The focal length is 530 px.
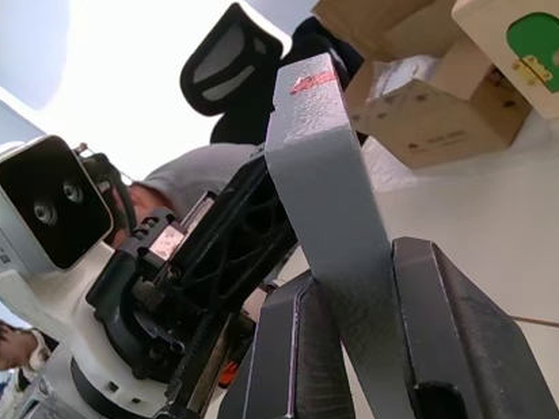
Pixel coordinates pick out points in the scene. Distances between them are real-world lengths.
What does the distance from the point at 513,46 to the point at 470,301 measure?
0.40 meters

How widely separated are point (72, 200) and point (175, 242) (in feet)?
0.11

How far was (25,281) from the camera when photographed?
0.561 feet

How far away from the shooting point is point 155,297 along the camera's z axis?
6.60 inches

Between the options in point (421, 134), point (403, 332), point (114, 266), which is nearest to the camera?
point (403, 332)

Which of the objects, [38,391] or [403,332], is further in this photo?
[38,391]

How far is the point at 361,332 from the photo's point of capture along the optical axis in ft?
0.33

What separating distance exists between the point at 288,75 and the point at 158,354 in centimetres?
9.6

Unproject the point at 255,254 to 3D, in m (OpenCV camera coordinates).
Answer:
(-0.007, 0.014, 0.164)

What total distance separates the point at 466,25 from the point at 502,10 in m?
0.04

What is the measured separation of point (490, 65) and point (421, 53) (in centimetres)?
12.3

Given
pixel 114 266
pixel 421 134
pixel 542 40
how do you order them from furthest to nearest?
pixel 421 134 → pixel 542 40 → pixel 114 266

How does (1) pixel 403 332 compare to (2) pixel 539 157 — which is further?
(2) pixel 539 157

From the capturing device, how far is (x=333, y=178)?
91 mm

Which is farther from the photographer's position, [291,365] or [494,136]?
[494,136]

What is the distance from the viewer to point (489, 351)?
63 millimetres

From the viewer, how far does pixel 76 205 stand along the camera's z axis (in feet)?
0.57

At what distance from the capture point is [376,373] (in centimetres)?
10.4

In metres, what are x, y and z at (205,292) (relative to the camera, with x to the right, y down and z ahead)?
(-0.022, 0.026, 0.164)

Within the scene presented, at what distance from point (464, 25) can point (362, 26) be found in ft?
0.63

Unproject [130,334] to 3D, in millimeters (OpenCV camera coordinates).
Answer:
(-47, 40, 171)

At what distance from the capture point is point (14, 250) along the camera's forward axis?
0.17m

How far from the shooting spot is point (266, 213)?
15.5 cm
